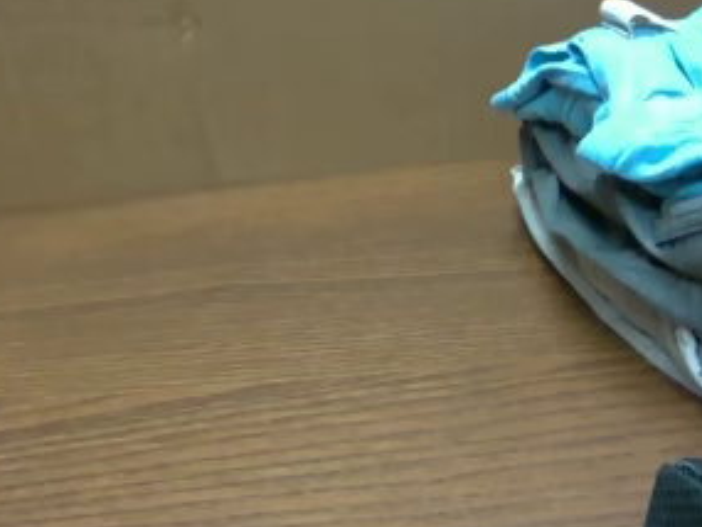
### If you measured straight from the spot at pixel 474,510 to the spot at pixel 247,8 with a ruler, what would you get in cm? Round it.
38 centimetres

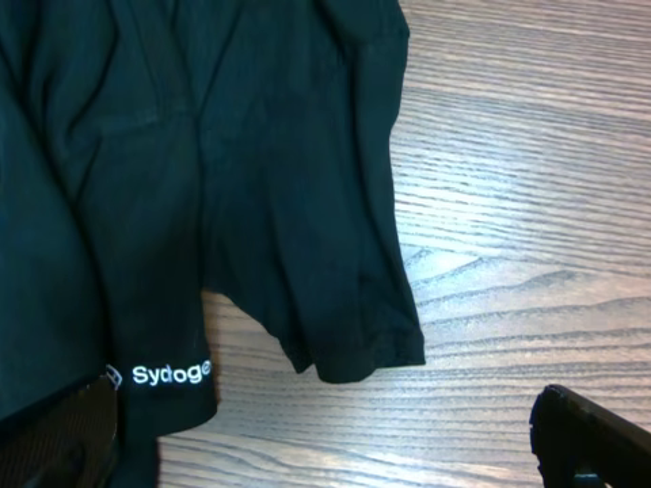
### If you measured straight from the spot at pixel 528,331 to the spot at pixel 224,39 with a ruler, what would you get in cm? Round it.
23 centimetres

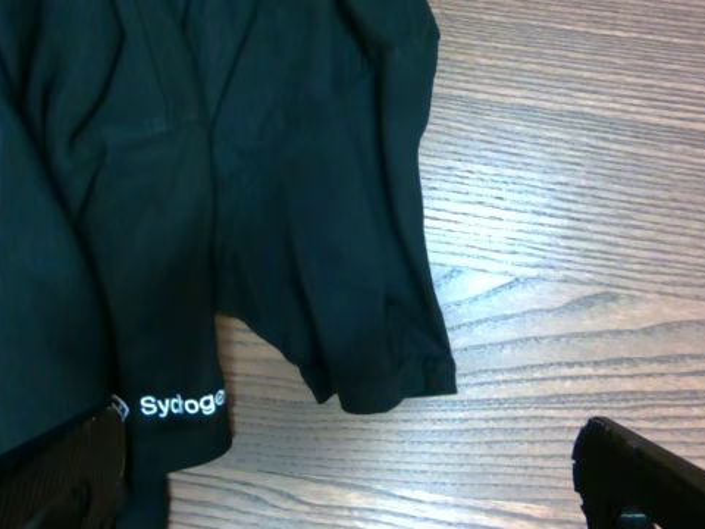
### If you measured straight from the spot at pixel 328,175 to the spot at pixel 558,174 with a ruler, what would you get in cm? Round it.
12 centimetres

